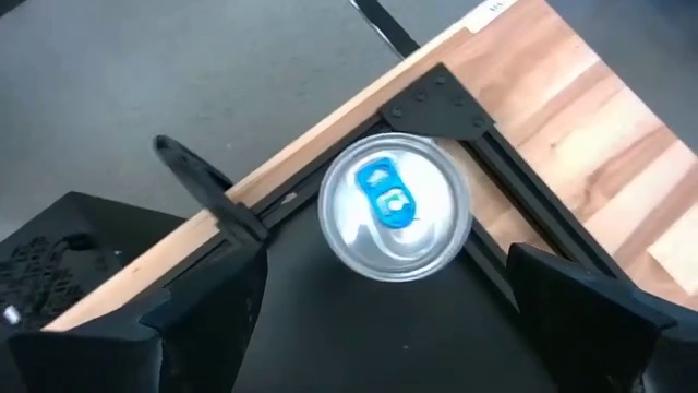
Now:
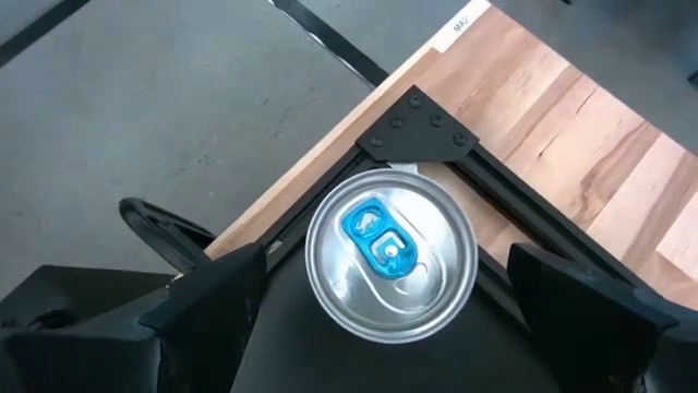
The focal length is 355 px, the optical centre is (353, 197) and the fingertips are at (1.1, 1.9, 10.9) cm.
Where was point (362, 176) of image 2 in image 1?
[378, 137]
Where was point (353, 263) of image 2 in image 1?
[361, 211]
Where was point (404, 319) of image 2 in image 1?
[399, 263]
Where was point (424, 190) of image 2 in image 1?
[432, 157]
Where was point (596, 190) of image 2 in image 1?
[600, 186]
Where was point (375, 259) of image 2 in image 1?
[379, 210]
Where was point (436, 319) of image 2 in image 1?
[426, 266]
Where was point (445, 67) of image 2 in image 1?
[474, 47]
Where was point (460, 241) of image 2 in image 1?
[455, 204]
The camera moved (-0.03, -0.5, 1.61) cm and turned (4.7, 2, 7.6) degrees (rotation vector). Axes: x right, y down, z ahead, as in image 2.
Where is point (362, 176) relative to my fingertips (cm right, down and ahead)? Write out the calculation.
Same point in image 1: (378, 137)
Lens distortion: small
Corrected for the turn = (378, 137) rotated by (-4.7, -2, -7.6) degrees = (359, 165)
Shift in y = 165 - 176 = -11 px
Pixels from centre = 165 - 197 = -32 px
Depth = (focal length * move down - pixels from centre * move ahead) / shift = (355 * (-0.5) - (-32) * 1.61) / (-11) = (-177.5 - (-51.52)) / (-11) = -125.98 / (-11) = 11.5 cm
Right of the camera = (x - centre x) * depth / focal length = (362 - 353) * 11.5 / 355 = 0.3 cm
Down from the camera = (y - centre y) * depth / focal length = (176 - 197) * 11.5 / 355 = -0.7 cm
Offset = (right, down, depth) - fingertips = (0.3, -0.7, 11.5) - (1.1, 1.9, 10.9) = (-0.8, -2.6, 0.6) cm
Would closing now pinch that exact spot? no
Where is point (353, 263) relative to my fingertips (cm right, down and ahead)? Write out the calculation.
Same point in image 1: (361, 211)
Lens distortion: small
Corrected for the turn = (361, 211) rotated by (-4.7, -2, -7.6) degrees = (352, 240)
Shift in y = 240 - 263 = -23 px
Pixels from centre = 240 - 197 = 43 px
Depth = (focal length * move down - pixels from centre * move ahead) / shift = (355 * (-0.5) - 43 * 1.61) / (-23) = (-177.5 - 69.23) / (-23) = -246.73 / (-23) = 10.7 cm
Right of the camera = (x - centre x) * depth / focal length = (353 - 353) * 10.7 / 355 = 0.0 cm
Down from the camera = (y - centre y) * depth / focal length = (263 - 197) * 10.7 / 355 = 2.0 cm
Offset = (right, down, depth) - fingertips = (0.0, 2.0, 10.7) - (1.1, 1.9, 10.9) = (-1.1, 0.1, -0.2) cm
Would closing now pinch that exact spot? yes
